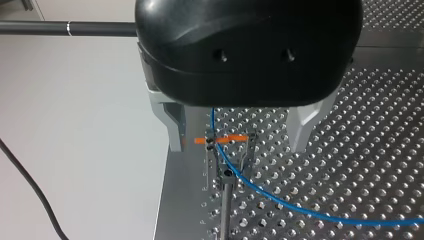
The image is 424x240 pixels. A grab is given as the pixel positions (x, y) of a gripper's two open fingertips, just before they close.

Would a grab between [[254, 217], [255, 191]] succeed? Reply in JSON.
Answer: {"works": false, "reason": "off_balance"}

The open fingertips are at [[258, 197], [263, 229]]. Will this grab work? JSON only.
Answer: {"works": false, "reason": "off_balance"}

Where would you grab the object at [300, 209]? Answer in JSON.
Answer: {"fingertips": [[321, 206], [323, 230]]}

